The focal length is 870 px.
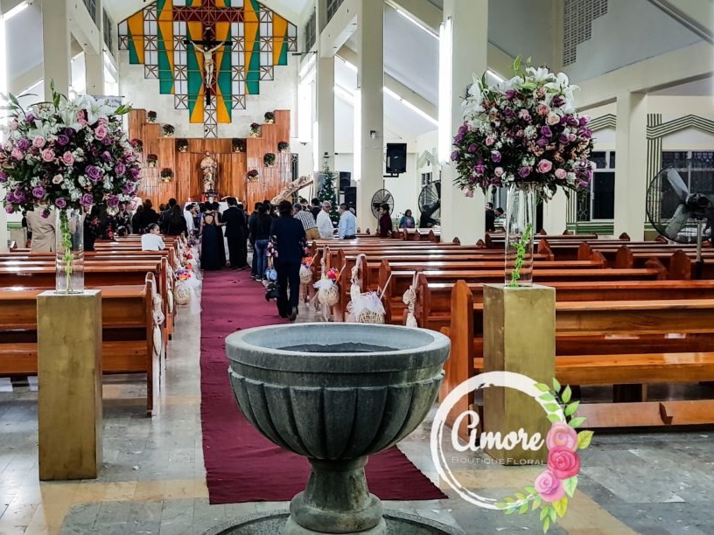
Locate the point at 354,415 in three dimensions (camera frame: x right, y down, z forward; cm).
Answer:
(-1, 43, 252)

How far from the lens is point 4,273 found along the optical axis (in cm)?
625

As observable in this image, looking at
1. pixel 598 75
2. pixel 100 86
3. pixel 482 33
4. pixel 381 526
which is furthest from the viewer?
pixel 100 86

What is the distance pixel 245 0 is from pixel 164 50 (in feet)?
9.28

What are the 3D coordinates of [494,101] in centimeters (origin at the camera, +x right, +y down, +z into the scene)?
(68, -82, 426)

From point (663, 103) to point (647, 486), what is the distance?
12596mm

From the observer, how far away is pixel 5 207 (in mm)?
4176

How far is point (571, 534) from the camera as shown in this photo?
120 inches

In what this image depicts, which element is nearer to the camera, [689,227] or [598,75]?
[689,227]

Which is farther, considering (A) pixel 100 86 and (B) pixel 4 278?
(A) pixel 100 86

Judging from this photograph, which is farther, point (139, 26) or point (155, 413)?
point (139, 26)

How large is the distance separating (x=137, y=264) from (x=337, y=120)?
788 inches

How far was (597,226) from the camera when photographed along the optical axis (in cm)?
1639

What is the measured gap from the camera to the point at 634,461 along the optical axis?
4.00 m

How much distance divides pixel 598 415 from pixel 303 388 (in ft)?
7.94

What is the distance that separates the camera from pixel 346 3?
17.1m

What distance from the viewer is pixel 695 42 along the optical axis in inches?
421

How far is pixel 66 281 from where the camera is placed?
4.13m

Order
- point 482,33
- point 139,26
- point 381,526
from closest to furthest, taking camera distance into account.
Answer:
point 381,526 < point 482,33 < point 139,26

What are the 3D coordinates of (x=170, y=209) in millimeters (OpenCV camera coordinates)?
(-3314, -1033, 15479)

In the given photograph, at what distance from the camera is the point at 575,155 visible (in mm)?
4232

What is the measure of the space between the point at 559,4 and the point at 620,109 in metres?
3.00

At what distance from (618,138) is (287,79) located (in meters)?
15.5
